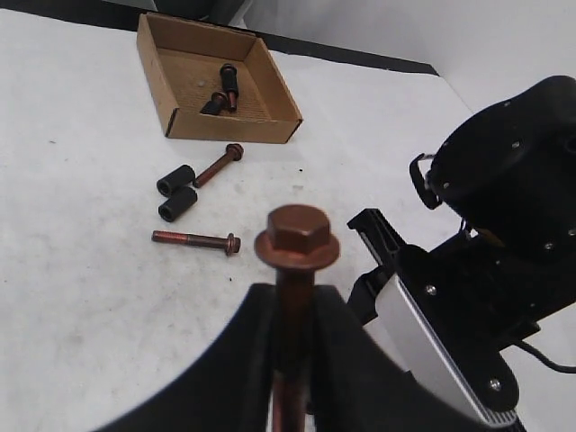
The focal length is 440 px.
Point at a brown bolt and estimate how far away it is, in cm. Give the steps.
Position in the image: (229, 245)
Opposite edges: (155, 241), (240, 244)
Span in the image = √((240 − 155)² + (244 − 241)²) = 85 px
Real span ≈ 7.2 cm
Distance from the camera = focal length × real span / span in the image = 440 × 7.2 / 85 = 37.3 cm
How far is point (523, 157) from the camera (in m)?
0.180
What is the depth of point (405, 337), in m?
0.190
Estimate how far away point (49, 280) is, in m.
0.315
